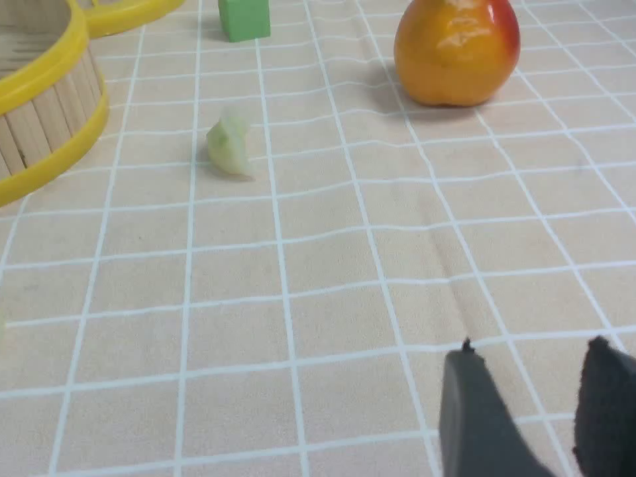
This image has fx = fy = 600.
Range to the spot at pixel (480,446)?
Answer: Approximately 3.3 inches.
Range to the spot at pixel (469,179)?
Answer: Approximately 13.9 inches.
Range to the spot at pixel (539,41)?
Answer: Approximately 19.2 inches.
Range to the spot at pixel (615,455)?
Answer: Approximately 3.8 inches.
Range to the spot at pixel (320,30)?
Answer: Approximately 20.2 inches.
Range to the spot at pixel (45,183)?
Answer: Approximately 14.1 inches.
